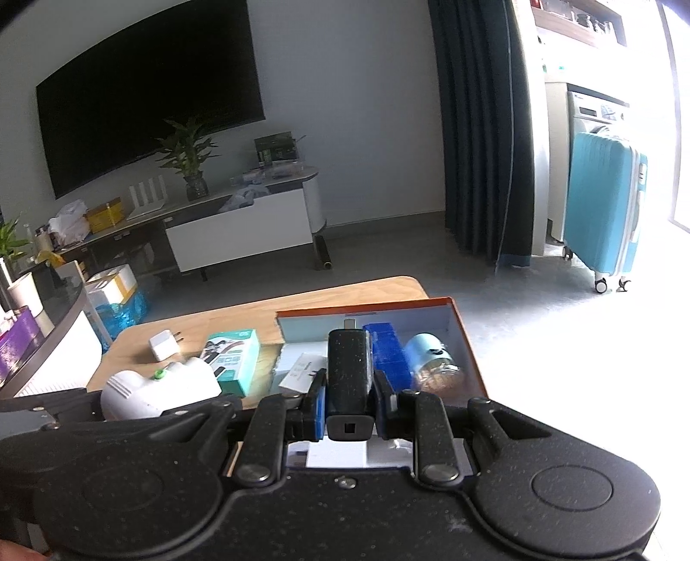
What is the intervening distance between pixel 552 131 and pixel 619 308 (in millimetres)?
882

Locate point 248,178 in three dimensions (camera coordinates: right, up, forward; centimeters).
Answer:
(-42.7, 53.8, 125.5)

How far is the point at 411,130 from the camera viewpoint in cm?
142.1

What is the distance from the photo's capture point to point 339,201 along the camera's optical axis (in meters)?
1.624

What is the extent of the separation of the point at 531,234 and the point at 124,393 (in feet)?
4.408

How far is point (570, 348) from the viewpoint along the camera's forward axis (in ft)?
2.661

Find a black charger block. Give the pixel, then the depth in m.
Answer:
(349, 371), 0.123 m

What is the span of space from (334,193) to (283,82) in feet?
2.099

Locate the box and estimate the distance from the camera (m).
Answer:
(367,307), 0.391 m

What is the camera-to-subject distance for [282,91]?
126.4 centimetres

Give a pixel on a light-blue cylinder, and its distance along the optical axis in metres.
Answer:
(431, 358), 0.297 metres

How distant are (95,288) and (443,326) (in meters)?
1.364

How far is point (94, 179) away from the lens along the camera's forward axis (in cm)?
123.7

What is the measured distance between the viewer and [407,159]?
1.509m

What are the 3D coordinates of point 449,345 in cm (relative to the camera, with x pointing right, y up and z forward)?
(11.9, -4.7, 36.8)

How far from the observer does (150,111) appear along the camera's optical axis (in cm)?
113.2

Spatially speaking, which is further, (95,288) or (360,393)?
(95,288)

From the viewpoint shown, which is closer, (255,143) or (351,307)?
(351,307)

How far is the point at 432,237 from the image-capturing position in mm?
1580

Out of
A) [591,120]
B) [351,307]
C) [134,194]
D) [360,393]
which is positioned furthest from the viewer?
[134,194]
